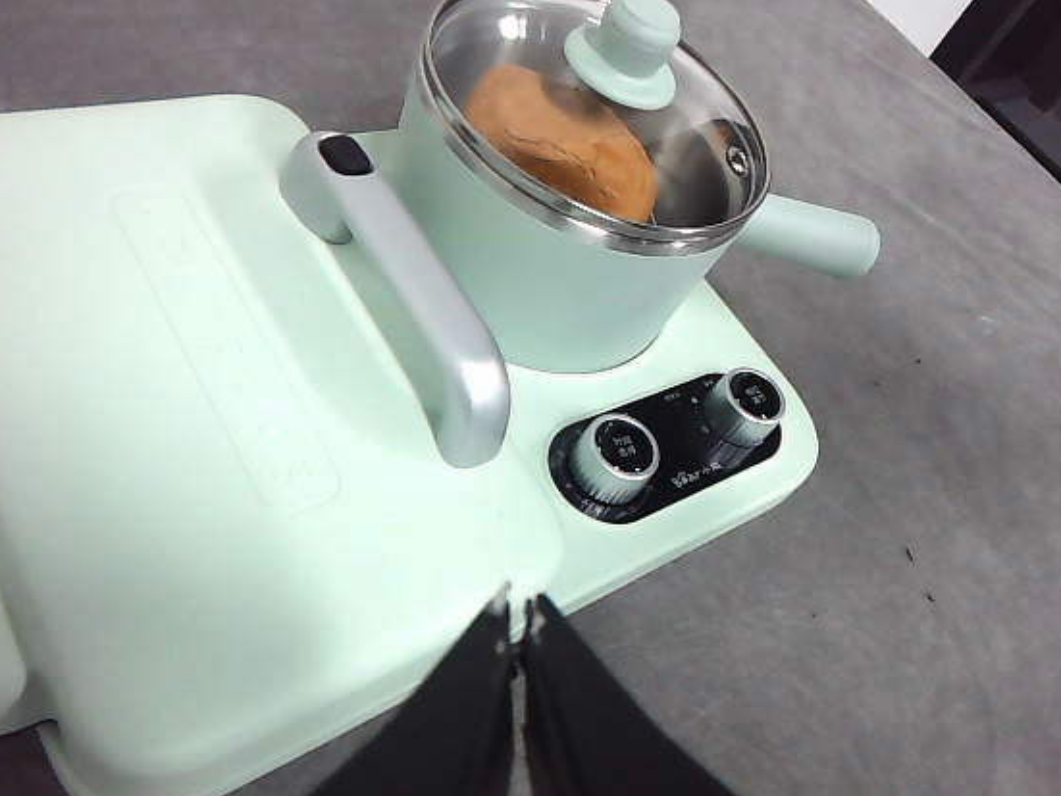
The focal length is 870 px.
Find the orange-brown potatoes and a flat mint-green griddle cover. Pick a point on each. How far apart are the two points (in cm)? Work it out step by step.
Orange-brown potatoes: at (563, 145), depth: about 36.1 cm
Flat mint-green griddle cover: at (141, 396), depth: about 28.5 cm
Difference across the image: about 17.6 cm
Depth difference = 36.1 - 28.5 = 7.6 cm
Distance = sqrt(difference across the image^2 + depth difference^2) = sqrt(17.6^2 + 7.6^2) = 19.2 cm
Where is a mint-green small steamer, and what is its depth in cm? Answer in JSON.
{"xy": [543, 270], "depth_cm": 34.1}
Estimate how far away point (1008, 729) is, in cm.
43.6
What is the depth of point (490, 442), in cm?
30.0
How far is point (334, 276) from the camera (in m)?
0.34
